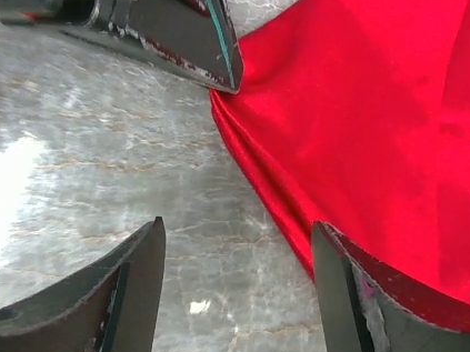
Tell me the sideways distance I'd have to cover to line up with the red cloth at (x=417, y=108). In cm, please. Right 9.9 cm.
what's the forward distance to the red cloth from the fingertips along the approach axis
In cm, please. 10.1 cm.
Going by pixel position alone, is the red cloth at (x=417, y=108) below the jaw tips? No.
